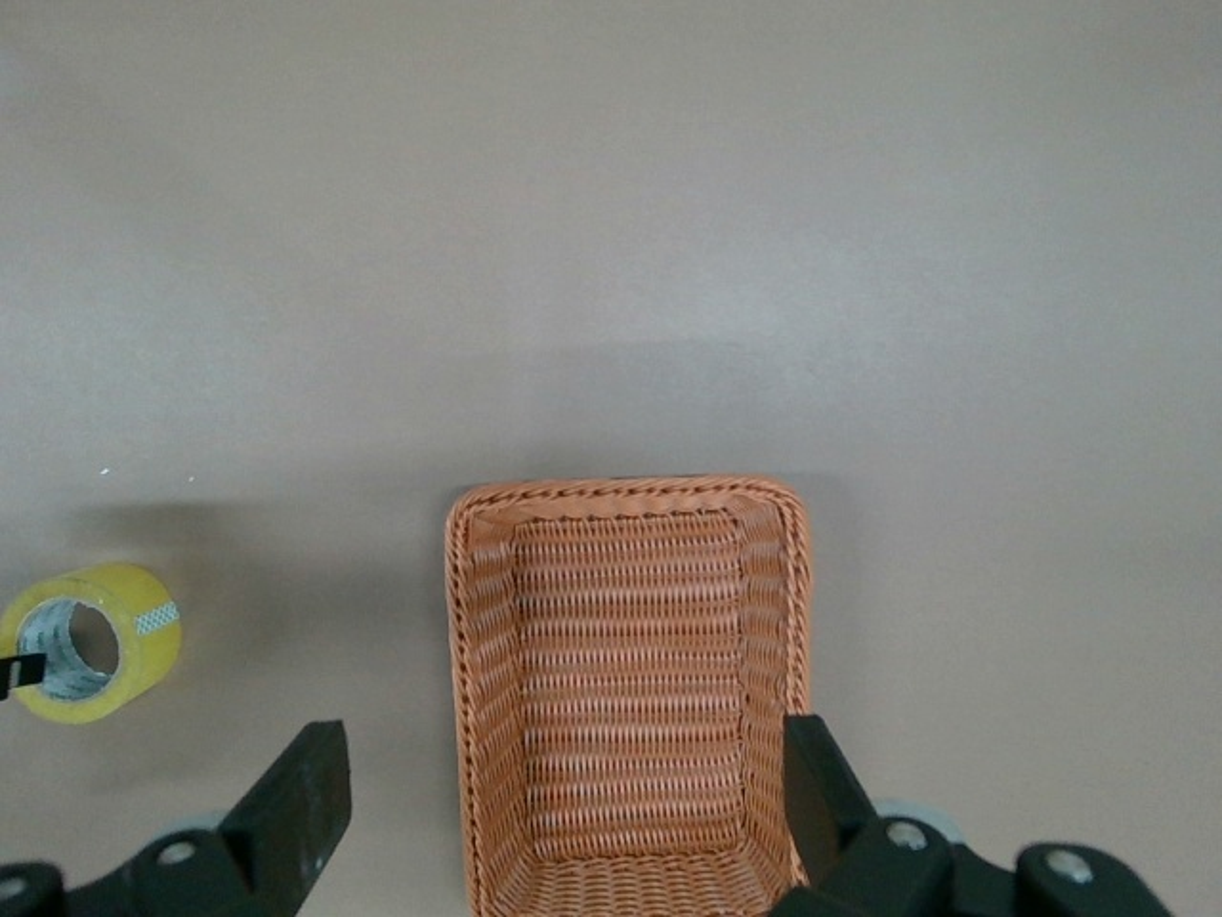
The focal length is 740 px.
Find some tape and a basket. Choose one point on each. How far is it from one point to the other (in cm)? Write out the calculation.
Tape: at (79, 692), depth ~ 54.0 cm
Basket: at (631, 612), depth ~ 55.5 cm
Offset across the image ~ 41.1 cm
Depth offset = 55.5 - 54.0 = 1.5 cm
Distance = sqrt(offset across the image**2 + depth offset**2) = sqrt(41.1**2 + 1.5**2) = 41.1 cm
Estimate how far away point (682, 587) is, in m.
0.552
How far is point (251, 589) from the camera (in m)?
0.568
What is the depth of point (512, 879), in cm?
55.7
